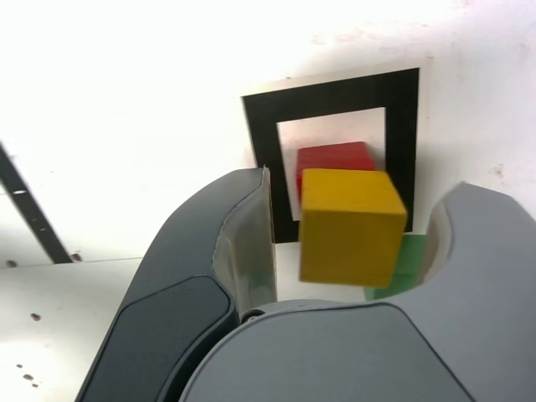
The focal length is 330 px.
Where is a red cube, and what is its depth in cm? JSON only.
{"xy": [350, 155], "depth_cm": 18.1}
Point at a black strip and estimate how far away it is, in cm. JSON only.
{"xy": [18, 190], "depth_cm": 23.8}
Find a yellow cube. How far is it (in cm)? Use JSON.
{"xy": [354, 215], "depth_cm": 12.9}
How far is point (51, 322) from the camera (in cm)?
31.4
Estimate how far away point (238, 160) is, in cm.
20.8
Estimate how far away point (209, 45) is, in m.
0.176
